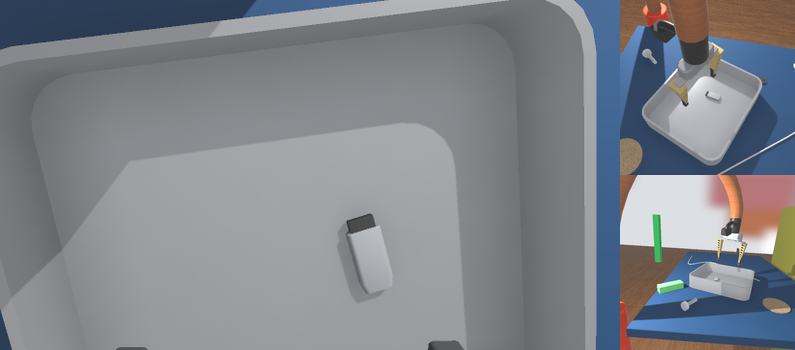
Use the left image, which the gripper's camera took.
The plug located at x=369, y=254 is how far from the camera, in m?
0.234 m

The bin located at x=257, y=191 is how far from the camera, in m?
0.230 m

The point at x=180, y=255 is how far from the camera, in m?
0.230 m

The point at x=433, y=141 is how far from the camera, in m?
0.238 m

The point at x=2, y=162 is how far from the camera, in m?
0.184 m

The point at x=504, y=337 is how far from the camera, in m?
0.259 m

